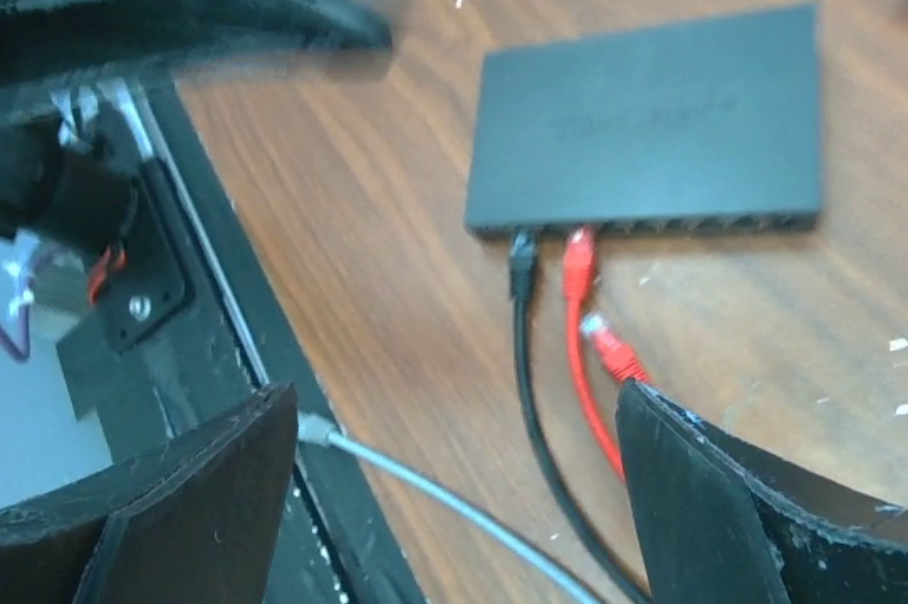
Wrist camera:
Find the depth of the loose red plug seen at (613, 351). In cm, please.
Maybe 29.8 centimetres.

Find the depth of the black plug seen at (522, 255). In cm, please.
Maybe 32.3 centimetres.

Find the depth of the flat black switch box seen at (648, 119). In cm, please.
Maybe 30.5 centimetres.

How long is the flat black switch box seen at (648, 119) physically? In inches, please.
6.3 inches end to end.

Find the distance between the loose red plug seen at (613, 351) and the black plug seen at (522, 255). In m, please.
Around 0.064 metres, point to point.

